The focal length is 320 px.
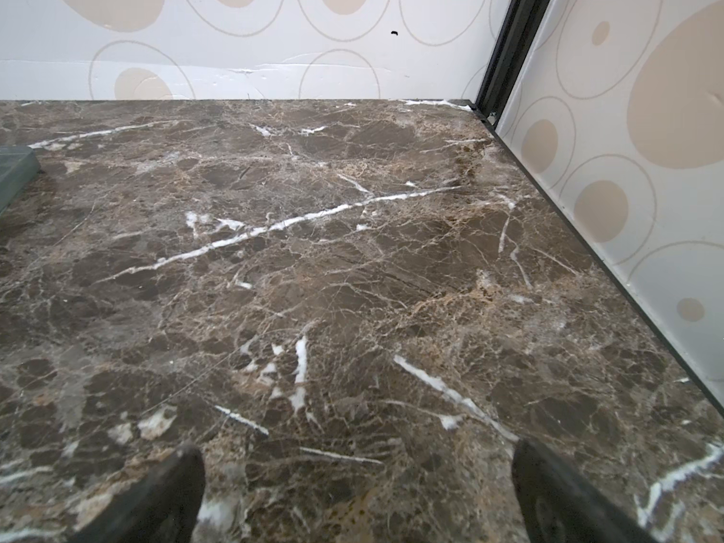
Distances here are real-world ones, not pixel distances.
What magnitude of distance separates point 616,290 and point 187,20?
0.452 meters

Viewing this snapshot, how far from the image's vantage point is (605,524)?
63 mm

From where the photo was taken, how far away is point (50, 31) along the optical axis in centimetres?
31.1

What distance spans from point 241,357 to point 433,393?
107mm

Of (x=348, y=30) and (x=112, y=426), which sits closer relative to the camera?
(x=112, y=426)

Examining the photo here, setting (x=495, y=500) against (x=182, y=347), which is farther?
(x=182, y=347)

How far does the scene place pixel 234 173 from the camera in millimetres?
273

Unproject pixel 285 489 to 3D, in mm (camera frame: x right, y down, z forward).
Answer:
(-34, 91, 143)

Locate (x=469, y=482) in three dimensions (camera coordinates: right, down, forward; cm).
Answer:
(5.1, 9.4, 15.2)

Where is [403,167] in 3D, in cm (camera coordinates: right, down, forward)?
(3.9, -9.2, 30.5)

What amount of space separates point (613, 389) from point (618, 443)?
0.030 m

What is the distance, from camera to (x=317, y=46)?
370 mm

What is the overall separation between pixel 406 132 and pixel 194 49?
242 mm

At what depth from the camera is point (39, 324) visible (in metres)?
0.176

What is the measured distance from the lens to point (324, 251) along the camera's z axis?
230mm

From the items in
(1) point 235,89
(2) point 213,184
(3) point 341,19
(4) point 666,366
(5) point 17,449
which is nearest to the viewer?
(5) point 17,449

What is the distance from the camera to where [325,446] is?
155 mm

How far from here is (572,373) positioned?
192 mm

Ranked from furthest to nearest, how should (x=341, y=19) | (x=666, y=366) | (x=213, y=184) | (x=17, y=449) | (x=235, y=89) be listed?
1. (x=235, y=89)
2. (x=341, y=19)
3. (x=213, y=184)
4. (x=666, y=366)
5. (x=17, y=449)

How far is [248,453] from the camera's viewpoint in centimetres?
15.0

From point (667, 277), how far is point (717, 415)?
4.83 inches

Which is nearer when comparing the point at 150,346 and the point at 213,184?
the point at 150,346

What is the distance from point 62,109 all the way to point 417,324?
375 millimetres
